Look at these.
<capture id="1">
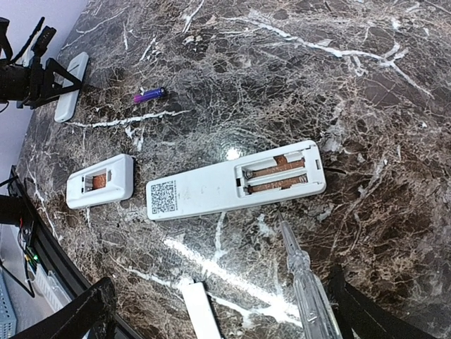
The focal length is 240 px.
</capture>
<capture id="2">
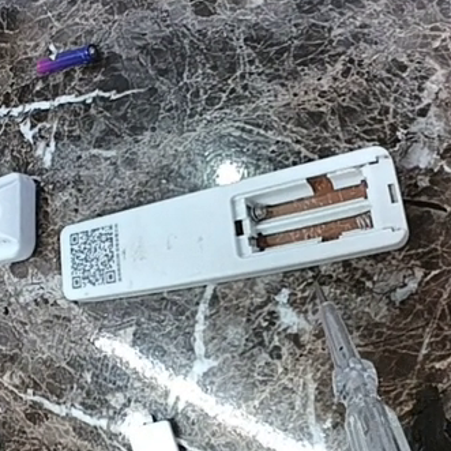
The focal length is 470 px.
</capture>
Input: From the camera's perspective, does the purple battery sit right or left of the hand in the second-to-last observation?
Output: left
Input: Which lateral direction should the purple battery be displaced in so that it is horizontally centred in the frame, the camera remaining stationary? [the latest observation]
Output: right
